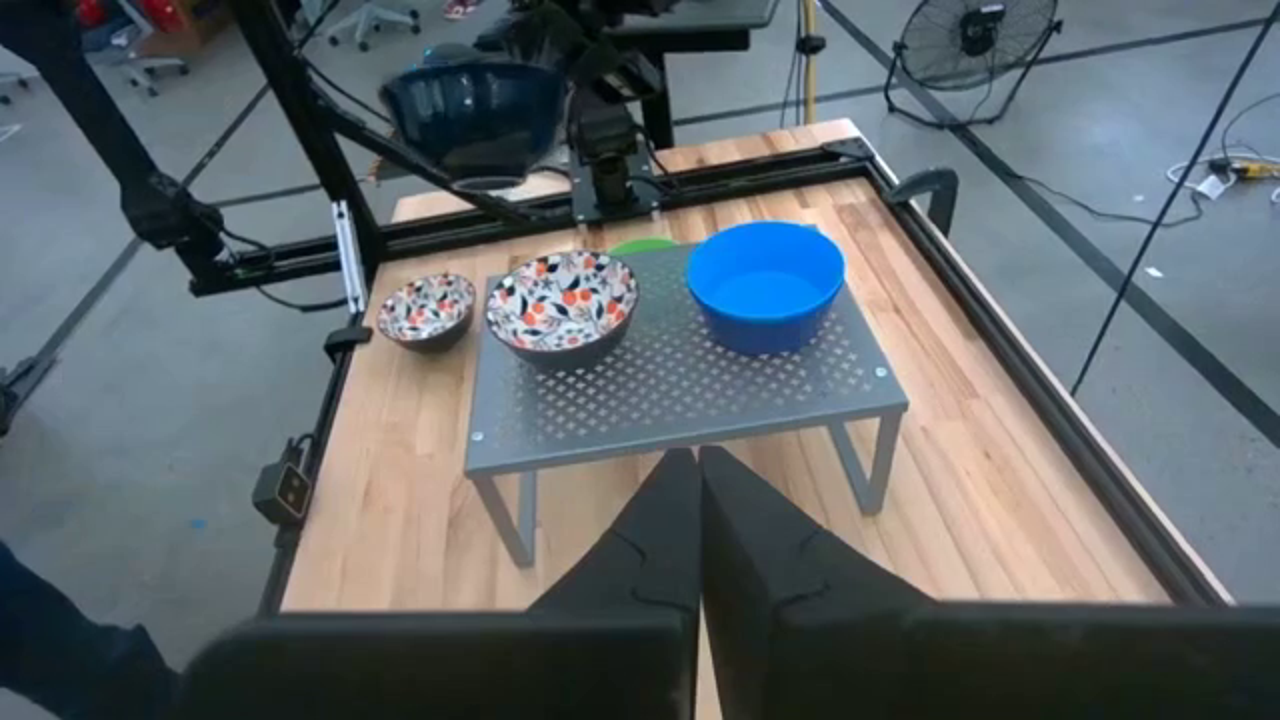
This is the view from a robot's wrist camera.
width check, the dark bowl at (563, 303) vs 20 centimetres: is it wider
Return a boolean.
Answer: False
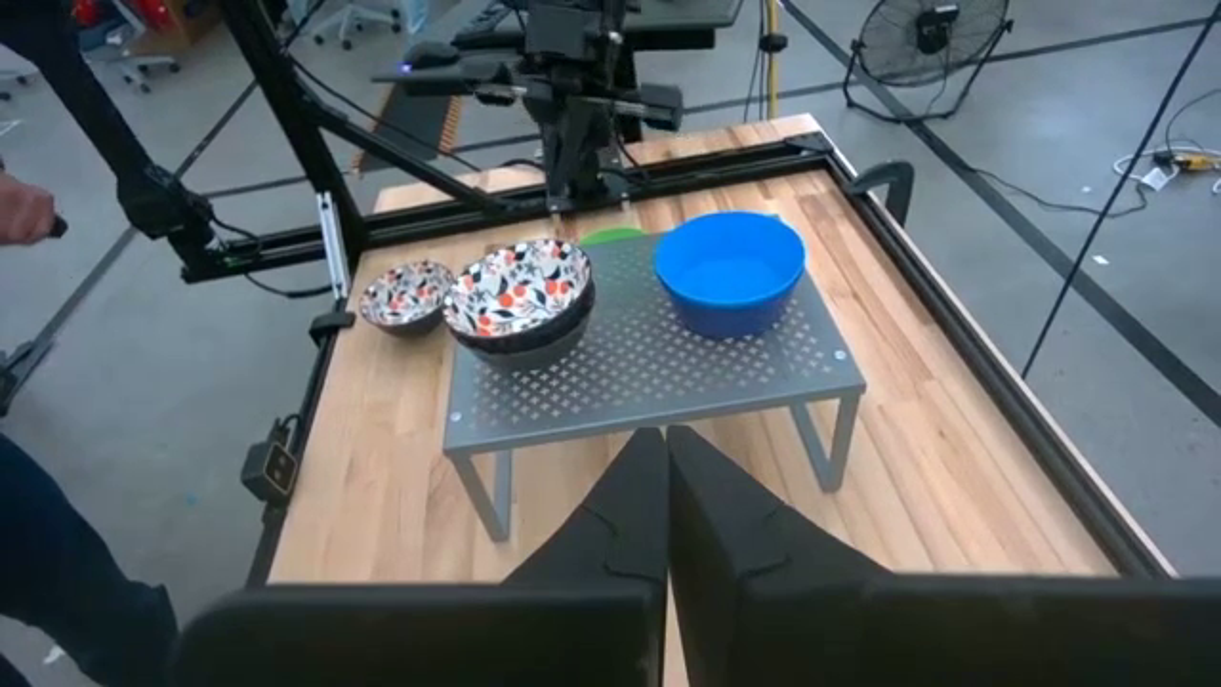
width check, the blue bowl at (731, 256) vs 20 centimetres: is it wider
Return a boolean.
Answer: False
